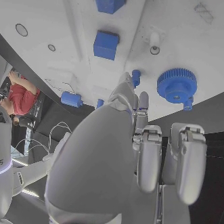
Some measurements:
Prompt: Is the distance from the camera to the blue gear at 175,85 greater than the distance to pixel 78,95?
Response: Nope.

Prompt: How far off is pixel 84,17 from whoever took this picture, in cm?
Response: 6.4

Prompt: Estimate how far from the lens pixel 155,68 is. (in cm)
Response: 10.7

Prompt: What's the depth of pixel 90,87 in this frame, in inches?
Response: 8.2

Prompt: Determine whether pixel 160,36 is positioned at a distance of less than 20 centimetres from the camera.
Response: Yep.

